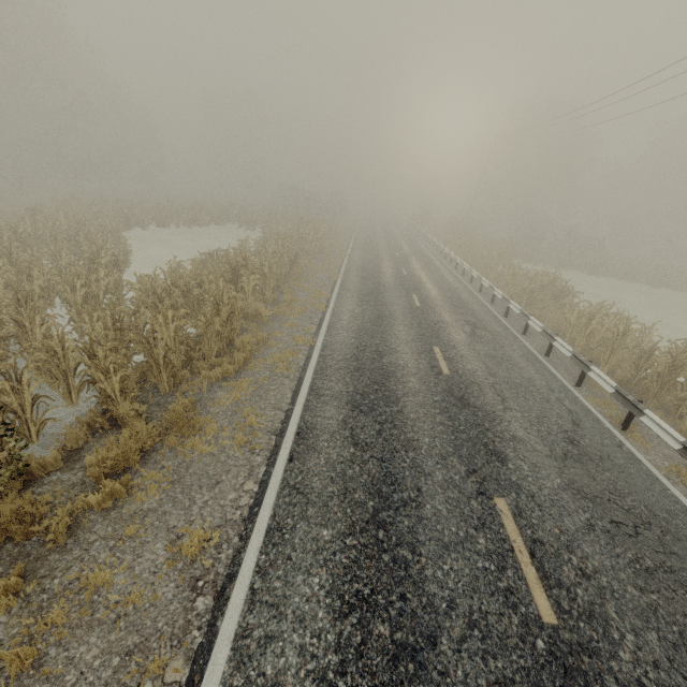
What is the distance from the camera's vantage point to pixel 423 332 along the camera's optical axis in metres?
11.9

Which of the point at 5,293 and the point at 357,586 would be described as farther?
the point at 5,293

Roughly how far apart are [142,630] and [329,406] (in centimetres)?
455

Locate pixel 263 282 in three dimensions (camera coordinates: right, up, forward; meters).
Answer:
(-3.37, 2.56, 14.48)

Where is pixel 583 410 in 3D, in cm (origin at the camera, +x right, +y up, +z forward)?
(600, -168, 859)

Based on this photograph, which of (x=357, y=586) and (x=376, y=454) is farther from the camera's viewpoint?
(x=376, y=454)

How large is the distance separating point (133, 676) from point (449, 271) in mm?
22993

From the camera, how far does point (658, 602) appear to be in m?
4.37

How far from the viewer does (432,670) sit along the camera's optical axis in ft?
11.4

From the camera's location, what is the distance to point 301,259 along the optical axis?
20.1 m

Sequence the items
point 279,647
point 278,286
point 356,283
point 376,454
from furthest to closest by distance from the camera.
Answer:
point 356,283 > point 278,286 > point 376,454 > point 279,647

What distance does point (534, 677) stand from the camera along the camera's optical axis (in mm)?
3504

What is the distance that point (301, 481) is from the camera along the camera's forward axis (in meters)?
5.56

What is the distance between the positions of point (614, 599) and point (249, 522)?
4.84 metres

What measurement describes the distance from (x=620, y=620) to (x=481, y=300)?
1462 centimetres

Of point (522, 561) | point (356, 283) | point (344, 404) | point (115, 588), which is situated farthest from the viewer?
point (356, 283)

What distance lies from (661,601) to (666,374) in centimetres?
707

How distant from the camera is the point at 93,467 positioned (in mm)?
5141

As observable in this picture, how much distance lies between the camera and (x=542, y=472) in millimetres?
6254

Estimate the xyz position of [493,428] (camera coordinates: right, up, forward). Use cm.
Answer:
(318, -181, 729)

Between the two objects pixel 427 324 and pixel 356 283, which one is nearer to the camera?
pixel 427 324
